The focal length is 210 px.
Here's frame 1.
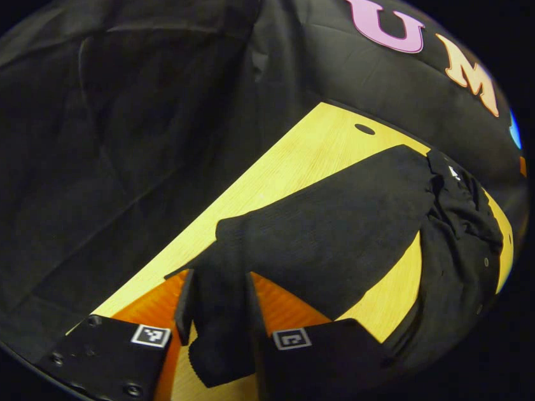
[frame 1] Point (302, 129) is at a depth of 13.2 in.
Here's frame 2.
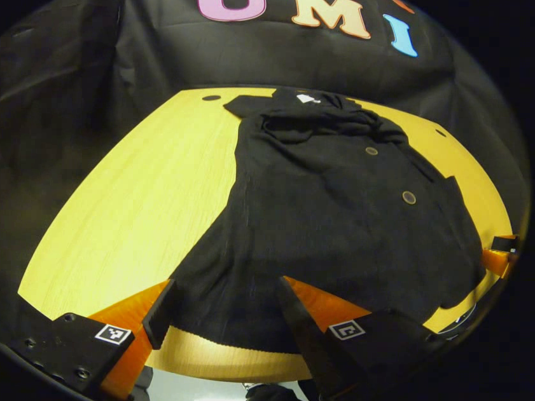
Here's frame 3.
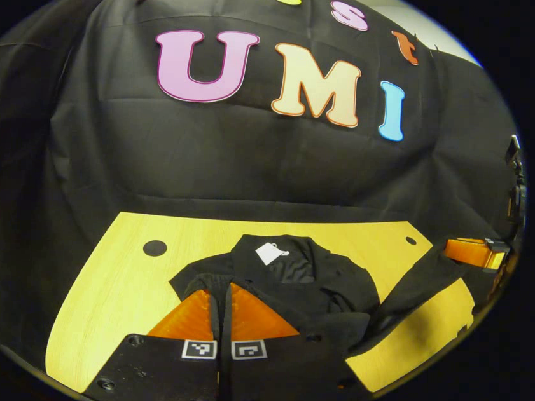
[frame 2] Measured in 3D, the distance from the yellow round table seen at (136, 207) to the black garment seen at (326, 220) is 7.9 in.
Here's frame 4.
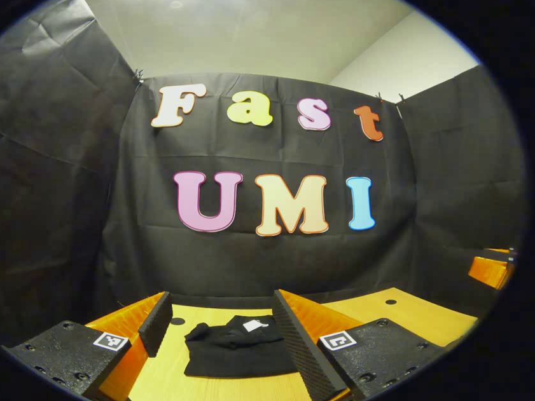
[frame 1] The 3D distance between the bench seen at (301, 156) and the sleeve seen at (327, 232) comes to 5.4 in.
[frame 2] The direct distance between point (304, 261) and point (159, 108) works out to 20.3 in.
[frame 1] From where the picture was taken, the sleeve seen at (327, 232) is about 6.9 in away.
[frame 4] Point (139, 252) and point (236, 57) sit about 90.3 in from each other.
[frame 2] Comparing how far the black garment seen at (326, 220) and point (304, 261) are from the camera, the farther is the black garment seen at (326, 220).
